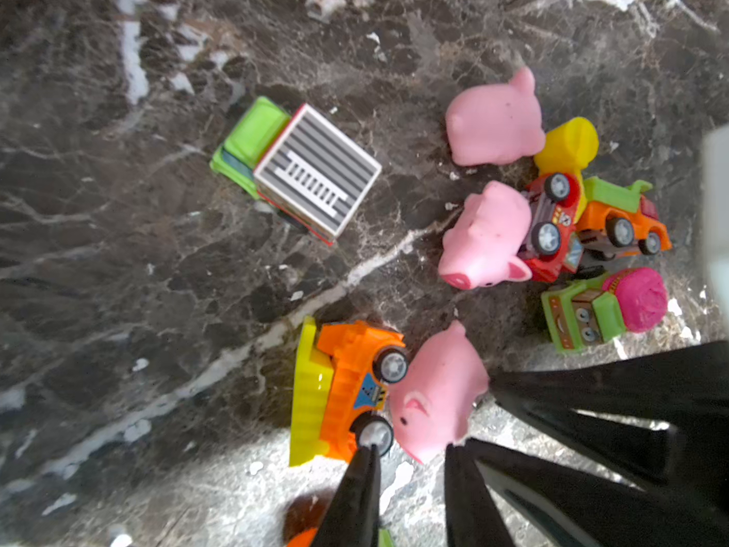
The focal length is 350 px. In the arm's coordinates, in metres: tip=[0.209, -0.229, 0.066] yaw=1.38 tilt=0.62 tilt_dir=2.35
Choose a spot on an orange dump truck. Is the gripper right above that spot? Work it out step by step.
Orange dump truck: pixel (338, 387)
Where the gripper would land: (388, 428)
Gap right in the picture ≈ -0.016 m
Gap up in the picture ≈ 0.013 m
Picture right, in the arm's axes = (cos(yaw), sin(yaw)) = (cos(1.38), sin(1.38)) = (0.190, 0.982)
Picture up, in the arm's axes = (-sin(yaw), cos(yaw)) = (-0.982, 0.190)
Move = gap right × picture right + gap up × picture up = -0.016 × (0.190, 0.982) + 0.013 × (-0.982, 0.190) = (-0.016, -0.013) m
Target = tip + move = (0.209, -0.229) + (-0.016, -0.013) = (0.193, -0.242) m
Length of the move = √((-0.016)² + (-0.013)²) = 0.021 m
Lined up (within 0.02 m)? 0.021 ≥ 0.02, so no
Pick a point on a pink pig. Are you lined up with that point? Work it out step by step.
Pink pig: pixel (436, 393)
Where the gripper would land: (388, 428)
Gap right in the picture ≈ 0.020 m
Gap up in the picture ≈ 0.006 m
Picture right, in the arm's axes = (cos(yaw), sin(yaw)) = (cos(1.38), sin(1.38)) = (0.190, 0.982)
Picture up, in the arm's axes = (-sin(yaw), cos(yaw)) = (-0.982, 0.190)
Move = gap right × picture right + gap up × picture up = 0.020 × (0.190, 0.982) + 0.006 × (-0.982, 0.190) = (-0.002, 0.021) m
Target = tip + move = (0.209, -0.229) + (-0.002, 0.021) = (0.207, -0.208) m
Length of the move = √((-0.002)² + 0.021²) = 0.021 m
Lined up (within 0.02 m)? 0.021 ≥ 0.02, so no
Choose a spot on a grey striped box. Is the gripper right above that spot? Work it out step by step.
Grey striped box: pixel (302, 167)
Where the gripper would land: (388, 428)
Gap right in the picture ≈ -0.028 m
Gap up in the picture ≈ 0.077 m
Picture right, in the arm's axes = (cos(yaw), sin(yaw)) = (cos(1.38), sin(1.38)) = (0.190, 0.982)
Picture up, in the arm's axes = (-sin(yaw), cos(yaw)) = (-0.982, 0.190)
Move = gap right × picture right + gap up × picture up = -0.028 × (0.190, 0.982) + 0.077 × (-0.982, 0.190) = (-0.081, -0.013) m
Target = tip + move = (0.209, -0.229) + (-0.081, -0.013) = (0.128, -0.242) m
Length of the move = √((-0.081)² + (-0.013)²) = 0.082 m
Lined up (within 0.02 m)? 0.082 ≥ 0.02, so no
